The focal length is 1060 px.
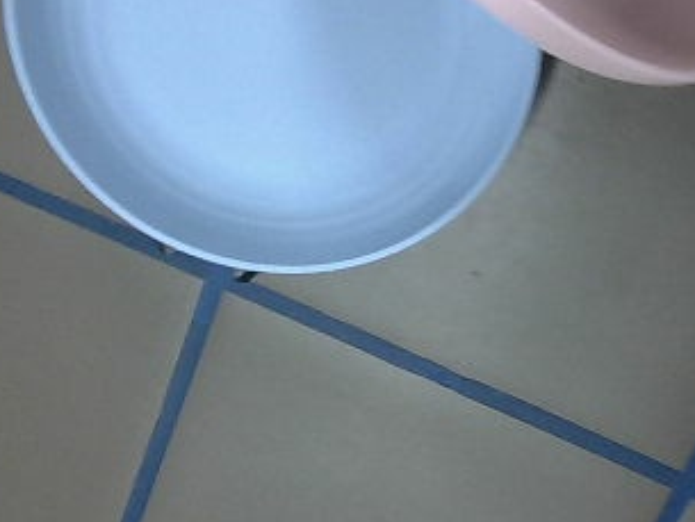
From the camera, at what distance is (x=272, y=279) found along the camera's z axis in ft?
1.67

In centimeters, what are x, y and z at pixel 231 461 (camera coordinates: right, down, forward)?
(-5.7, 10.0, 54.0)

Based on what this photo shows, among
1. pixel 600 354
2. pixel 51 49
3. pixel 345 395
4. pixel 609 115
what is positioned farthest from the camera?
pixel 345 395

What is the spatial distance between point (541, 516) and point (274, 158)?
0.22m

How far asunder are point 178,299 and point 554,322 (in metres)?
0.18

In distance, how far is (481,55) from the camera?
426 mm

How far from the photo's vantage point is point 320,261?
0.42m

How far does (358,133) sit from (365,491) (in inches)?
7.38

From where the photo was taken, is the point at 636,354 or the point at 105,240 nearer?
the point at 636,354

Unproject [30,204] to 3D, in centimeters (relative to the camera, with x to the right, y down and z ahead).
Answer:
(-15.1, -2.8, 52.4)

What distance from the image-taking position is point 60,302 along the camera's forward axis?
1.757ft

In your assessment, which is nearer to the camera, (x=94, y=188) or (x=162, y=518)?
(x=94, y=188)

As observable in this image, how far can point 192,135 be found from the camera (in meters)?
0.45

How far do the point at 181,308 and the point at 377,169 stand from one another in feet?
0.45

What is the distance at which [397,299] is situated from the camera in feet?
1.63

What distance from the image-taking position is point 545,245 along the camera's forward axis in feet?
1.55

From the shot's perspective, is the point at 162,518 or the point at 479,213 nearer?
the point at 479,213

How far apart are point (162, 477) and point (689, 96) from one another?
1.046 ft

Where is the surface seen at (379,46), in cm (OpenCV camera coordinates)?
(1.3, -8.9, 43.6)

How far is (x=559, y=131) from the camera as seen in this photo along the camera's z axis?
45.8cm

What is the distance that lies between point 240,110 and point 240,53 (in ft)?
0.08

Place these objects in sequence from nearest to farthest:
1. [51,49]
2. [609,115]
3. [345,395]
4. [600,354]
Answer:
[51,49] → [609,115] → [600,354] → [345,395]

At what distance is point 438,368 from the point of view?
1.644ft
